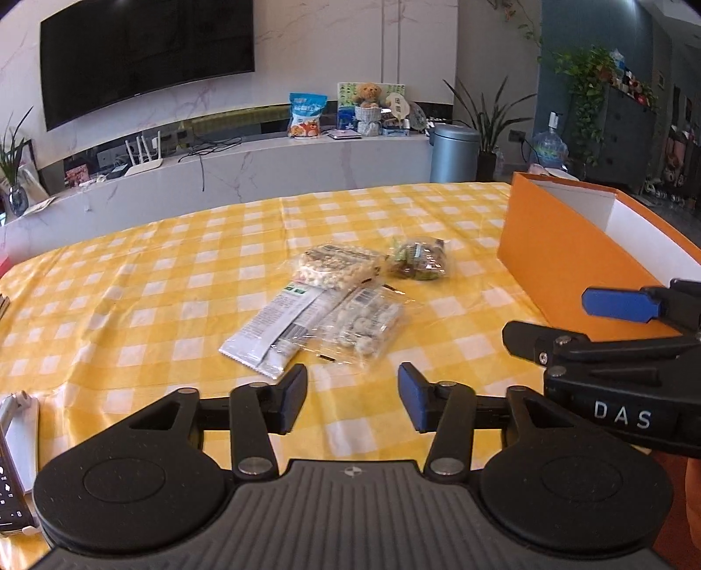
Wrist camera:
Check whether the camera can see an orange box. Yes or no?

yes

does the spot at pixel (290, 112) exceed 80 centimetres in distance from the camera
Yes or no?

yes

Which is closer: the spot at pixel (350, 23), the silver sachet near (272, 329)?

the silver sachet near (272, 329)

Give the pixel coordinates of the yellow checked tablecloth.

(175, 280)

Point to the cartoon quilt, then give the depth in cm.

This image doesn't seem to have a cartoon quilt in it.

